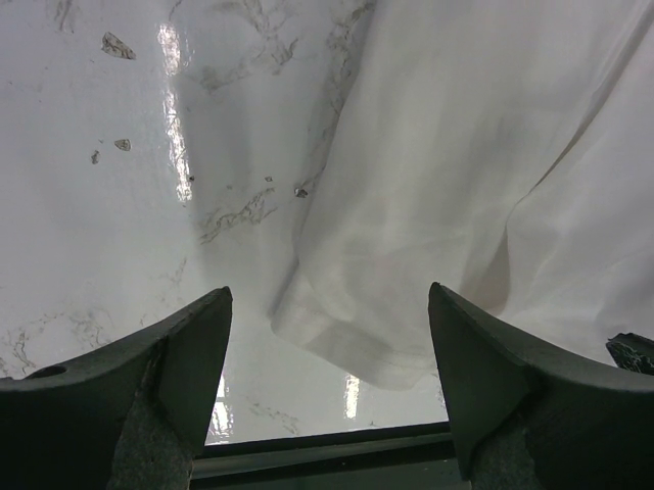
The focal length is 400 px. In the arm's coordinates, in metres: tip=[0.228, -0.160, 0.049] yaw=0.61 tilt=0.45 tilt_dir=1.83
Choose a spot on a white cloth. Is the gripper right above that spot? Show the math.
White cloth: at (488, 173)
Spot straight below the gripper: (314, 247)
Offset right in the image ≈ 0.080 m
Offset up in the image ≈ 0.033 m
Image right, in the arm's axes = (cos(yaw), sin(yaw)) = (cos(0.61), sin(0.61)) = (0.820, 0.573)
Image up, in the arm's axes = (-sin(yaw), cos(yaw)) = (-0.573, 0.820)
Move = offset right × image right + offset up × image up = 0.080 × (0.820, 0.573) + 0.033 × (-0.573, 0.820) = (0.047, 0.073) m
Target = tip + move = (0.228, -0.160) + (0.047, 0.073) = (0.275, -0.087) m
Length of the move = √(0.047² + 0.073²) = 0.087 m
Lined up (within 0.02 m)? 0.087 ≥ 0.02, so no
